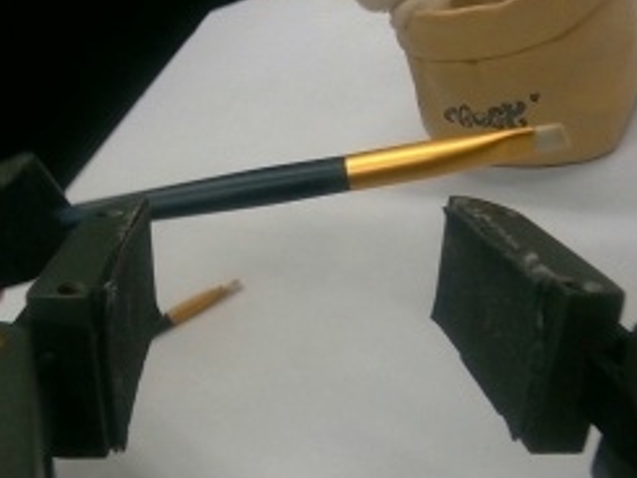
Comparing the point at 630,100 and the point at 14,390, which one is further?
the point at 630,100

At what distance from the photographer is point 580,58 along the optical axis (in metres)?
0.195

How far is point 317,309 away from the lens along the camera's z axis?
0.249 metres

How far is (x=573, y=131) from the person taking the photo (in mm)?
212

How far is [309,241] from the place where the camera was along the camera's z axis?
0.915 feet

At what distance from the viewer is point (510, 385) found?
0.090 m

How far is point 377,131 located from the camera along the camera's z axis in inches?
12.11

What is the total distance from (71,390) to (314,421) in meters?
0.153

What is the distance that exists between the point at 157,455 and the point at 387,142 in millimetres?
187

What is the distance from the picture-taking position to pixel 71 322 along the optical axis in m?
0.068

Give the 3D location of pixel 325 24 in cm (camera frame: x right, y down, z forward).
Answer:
(0.4, -15.7, 42.5)

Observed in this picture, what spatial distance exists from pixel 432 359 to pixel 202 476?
103 millimetres

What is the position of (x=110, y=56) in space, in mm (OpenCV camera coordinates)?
(-430, -378, 1143)

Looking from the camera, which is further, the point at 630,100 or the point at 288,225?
the point at 288,225

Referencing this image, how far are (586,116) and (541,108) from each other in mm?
16

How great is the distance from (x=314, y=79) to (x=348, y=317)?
20.0cm

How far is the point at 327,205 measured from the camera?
290mm

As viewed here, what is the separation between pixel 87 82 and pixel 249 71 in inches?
31.70

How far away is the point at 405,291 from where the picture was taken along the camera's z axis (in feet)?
0.758

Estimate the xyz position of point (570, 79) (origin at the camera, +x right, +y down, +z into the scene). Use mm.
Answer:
(82, -53, 198)

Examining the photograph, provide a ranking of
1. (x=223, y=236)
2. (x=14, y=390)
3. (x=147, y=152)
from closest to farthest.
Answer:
1. (x=14, y=390)
2. (x=223, y=236)
3. (x=147, y=152)

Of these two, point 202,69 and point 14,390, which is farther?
point 202,69

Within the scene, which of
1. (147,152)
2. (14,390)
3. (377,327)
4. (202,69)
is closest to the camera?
(14,390)
